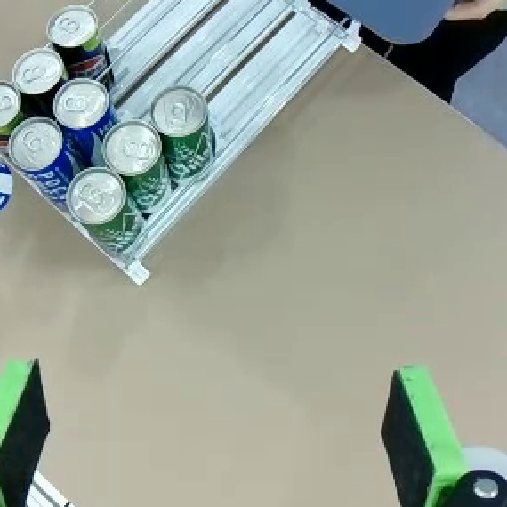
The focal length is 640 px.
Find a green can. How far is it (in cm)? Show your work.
Location: (102, 207)
Opposite edges: (86, 227), (125, 191)
Span in the image = sqrt((125 - 86)^2 + (227 - 191)^2) = 53 px
True span: about 4.5 cm
Distance = focal length * true span / span in the image = 640 * 4.5 / 53 = 54.3 cm
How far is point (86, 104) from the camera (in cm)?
56.7
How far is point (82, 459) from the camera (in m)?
0.606
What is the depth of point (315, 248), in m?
0.656
